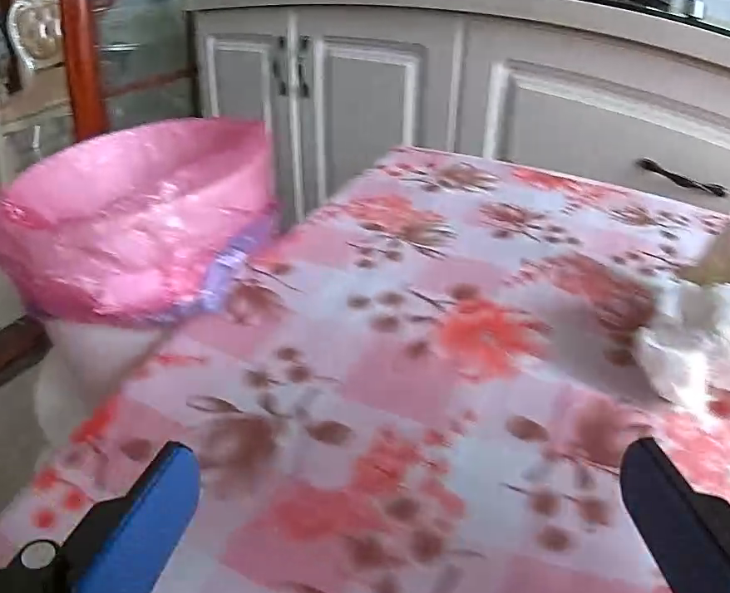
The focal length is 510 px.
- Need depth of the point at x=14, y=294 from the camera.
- 144.0 cm.
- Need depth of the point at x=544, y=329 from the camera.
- 31.4 cm.
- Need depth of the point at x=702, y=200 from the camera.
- 57.7 cm.
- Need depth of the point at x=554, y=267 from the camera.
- 37.8 cm.
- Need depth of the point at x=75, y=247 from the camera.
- 28.5 cm.
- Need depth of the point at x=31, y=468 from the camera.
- 89.3 cm.
